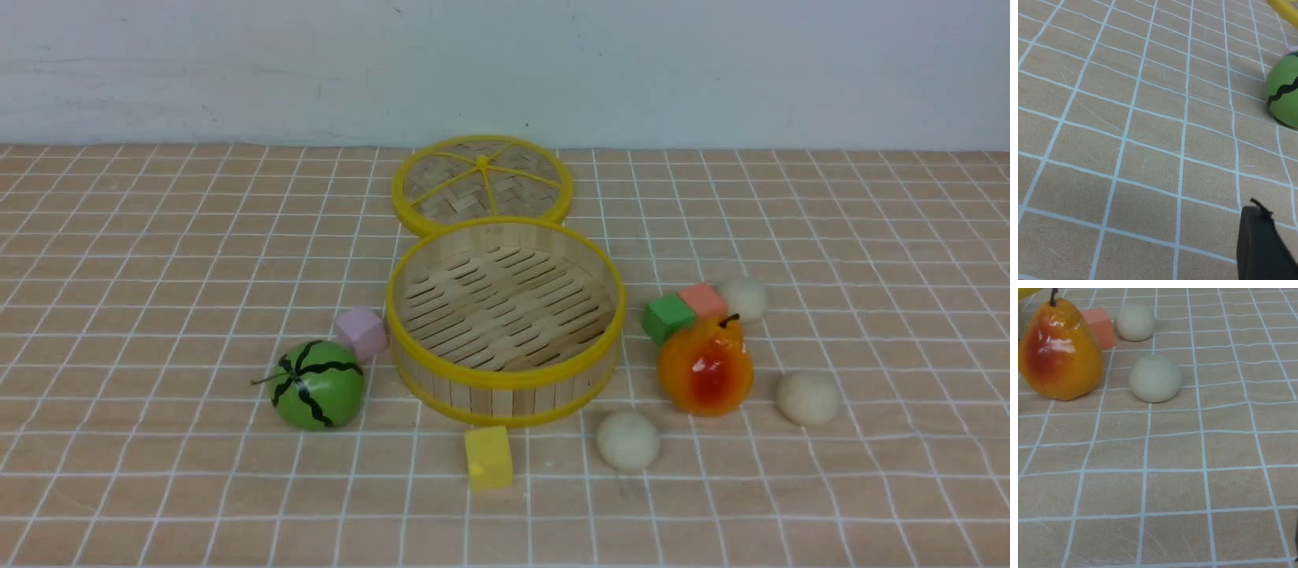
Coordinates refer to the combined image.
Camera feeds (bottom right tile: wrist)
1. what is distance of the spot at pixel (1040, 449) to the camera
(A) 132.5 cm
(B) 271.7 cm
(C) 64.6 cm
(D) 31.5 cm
(D) 31.5 cm
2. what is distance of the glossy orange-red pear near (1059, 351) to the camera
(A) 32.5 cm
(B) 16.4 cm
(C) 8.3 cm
(A) 32.5 cm
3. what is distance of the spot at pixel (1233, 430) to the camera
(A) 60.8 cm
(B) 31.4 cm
(B) 31.4 cm
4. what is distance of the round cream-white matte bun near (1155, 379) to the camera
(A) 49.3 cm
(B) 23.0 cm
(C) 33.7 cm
(C) 33.7 cm
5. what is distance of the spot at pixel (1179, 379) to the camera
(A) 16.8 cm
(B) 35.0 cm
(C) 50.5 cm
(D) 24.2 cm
(B) 35.0 cm
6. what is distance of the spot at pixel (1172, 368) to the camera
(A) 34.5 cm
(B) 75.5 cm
(A) 34.5 cm
